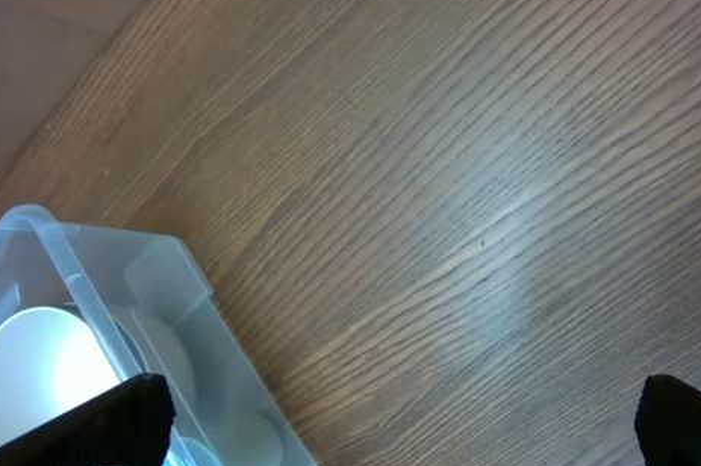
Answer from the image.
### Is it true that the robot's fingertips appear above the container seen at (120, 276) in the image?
No.

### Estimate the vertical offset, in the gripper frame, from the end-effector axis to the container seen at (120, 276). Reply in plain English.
Shift 12.0 cm down.

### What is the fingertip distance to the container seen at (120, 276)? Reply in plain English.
Roughly 34.9 cm.

